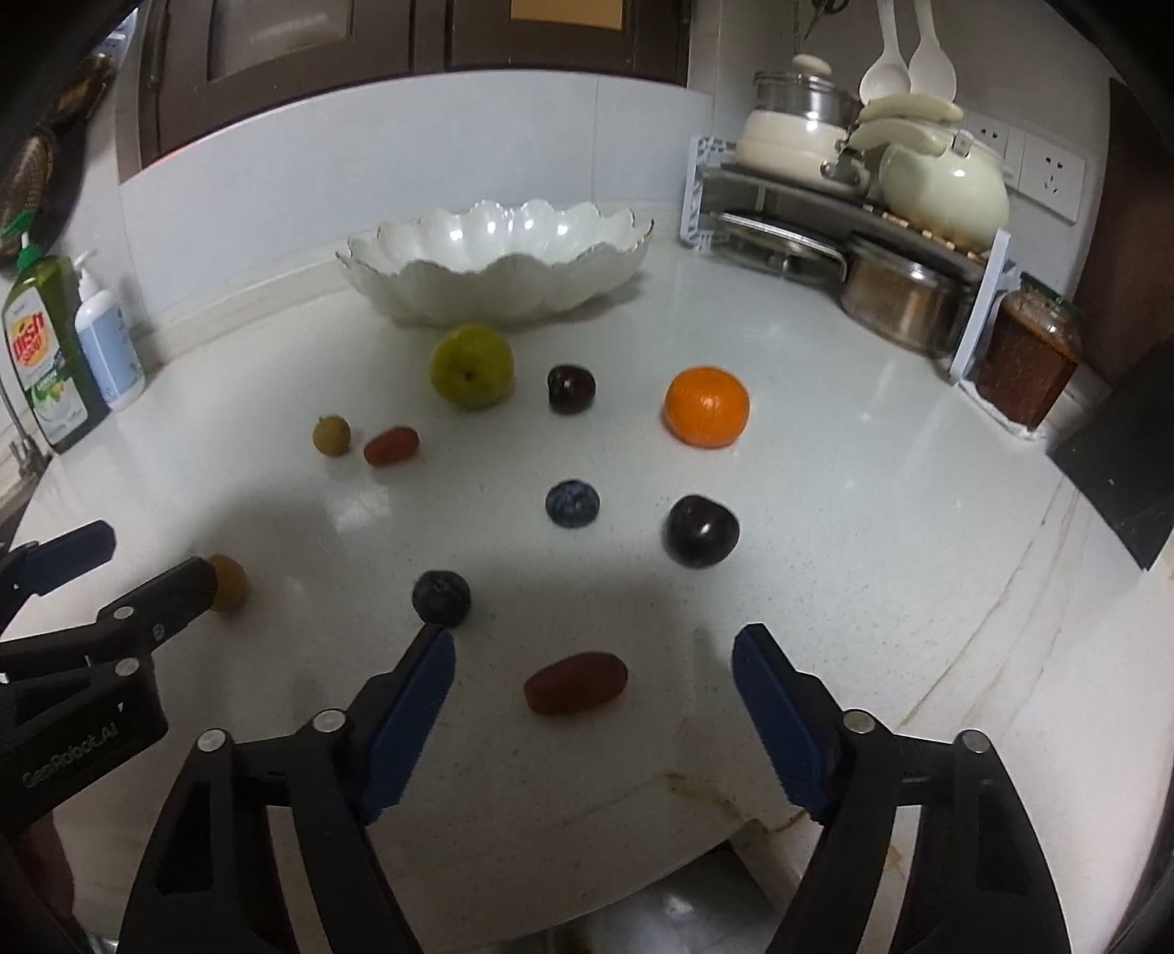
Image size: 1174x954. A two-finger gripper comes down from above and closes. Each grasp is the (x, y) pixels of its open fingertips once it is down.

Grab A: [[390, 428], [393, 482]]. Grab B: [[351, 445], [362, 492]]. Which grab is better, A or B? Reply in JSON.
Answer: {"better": "A", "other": "slips"}

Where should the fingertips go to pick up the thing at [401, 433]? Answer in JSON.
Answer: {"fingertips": [[337, 476], [448, 430]]}

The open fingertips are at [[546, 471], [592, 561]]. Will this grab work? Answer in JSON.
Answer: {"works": true}

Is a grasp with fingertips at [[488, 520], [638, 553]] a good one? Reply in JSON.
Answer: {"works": false, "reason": "slips"}

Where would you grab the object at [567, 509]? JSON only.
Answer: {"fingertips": [[504, 494], [646, 528]]}

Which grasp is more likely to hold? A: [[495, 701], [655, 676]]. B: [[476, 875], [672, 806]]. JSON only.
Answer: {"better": "A", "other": "misses"}

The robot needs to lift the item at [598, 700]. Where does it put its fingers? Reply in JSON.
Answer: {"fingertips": [[559, 643], [595, 743]]}

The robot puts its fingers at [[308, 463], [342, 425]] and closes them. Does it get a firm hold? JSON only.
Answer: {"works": true}

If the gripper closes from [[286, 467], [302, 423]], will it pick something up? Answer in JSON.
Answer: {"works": false, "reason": "misses"}

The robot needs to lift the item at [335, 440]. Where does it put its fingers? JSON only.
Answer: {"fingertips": [[321, 479], [351, 415]]}

